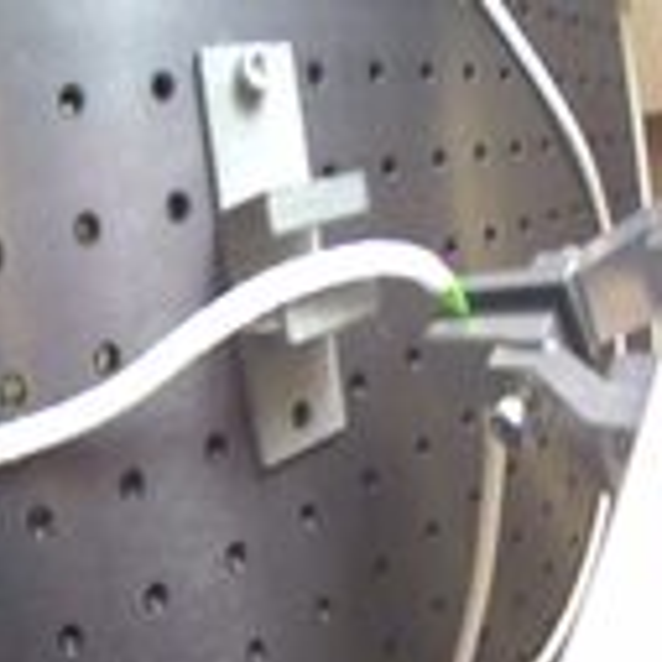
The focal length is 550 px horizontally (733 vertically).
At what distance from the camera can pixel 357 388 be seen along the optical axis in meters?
0.18

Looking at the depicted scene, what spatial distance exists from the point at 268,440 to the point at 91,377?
0.05 meters

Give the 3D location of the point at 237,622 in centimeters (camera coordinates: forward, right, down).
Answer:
(14.8, -2.7, 6.3)

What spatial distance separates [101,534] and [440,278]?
0.313 ft

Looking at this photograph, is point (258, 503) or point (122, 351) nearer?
point (122, 351)

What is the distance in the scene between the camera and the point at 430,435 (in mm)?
192

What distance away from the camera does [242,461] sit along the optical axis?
149 millimetres

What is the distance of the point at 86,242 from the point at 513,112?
17.3 centimetres

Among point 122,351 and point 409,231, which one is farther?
point 409,231

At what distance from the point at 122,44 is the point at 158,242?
0.132 feet

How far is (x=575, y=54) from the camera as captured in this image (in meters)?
0.25

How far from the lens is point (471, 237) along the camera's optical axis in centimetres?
20.3

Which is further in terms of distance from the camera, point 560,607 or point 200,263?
point 560,607

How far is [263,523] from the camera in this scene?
0.15 meters

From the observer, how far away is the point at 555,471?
24.2 centimetres

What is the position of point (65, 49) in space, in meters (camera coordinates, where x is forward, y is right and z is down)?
(0.118, -0.065, -0.052)

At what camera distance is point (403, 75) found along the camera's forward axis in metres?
0.18

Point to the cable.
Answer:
(179, 341)
